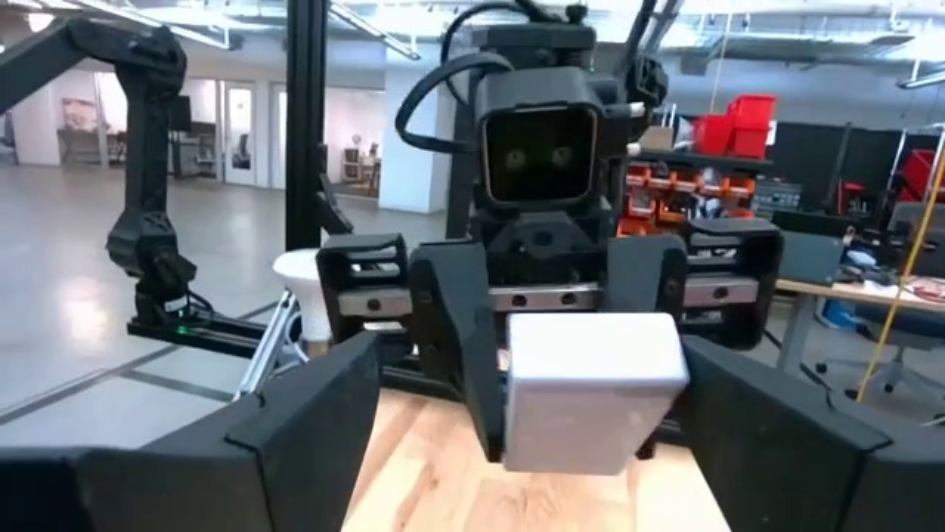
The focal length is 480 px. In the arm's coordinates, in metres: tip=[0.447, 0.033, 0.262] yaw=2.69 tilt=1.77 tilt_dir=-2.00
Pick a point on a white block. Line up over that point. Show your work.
White block: at (598, 374)
Going straight down, the gripper lands at: (512, 415)
Offset right in the image ≈ 0.013 m
Offset up in the image ≈ -0.016 m, ignoring height (the point only appears above the landing spot because of the viewpoint)
Image right, in the arm's axes = (cos(yaw), sin(yaw)) = (cos(2.69), sin(2.69)) = (-0.900, 0.436)
Image up, in the arm's axes = (-sin(yaw), cos(yaw)) = (-0.436, -0.900)
Move = offset right × image right + offset up × image up = 0.013 × (-0.900, 0.436) + (-0.016) × (-0.436, -0.900) = (-0.005, 0.020) m
Goal = tip + move = (0.447, 0.033) + (-0.005, 0.020) = (0.442, 0.053) m
Distance to move = √((-0.005)² + 0.020²) = 0.021 m
Already lined up (within 0.02 m)? 0.021 ≥ 0.02, so no
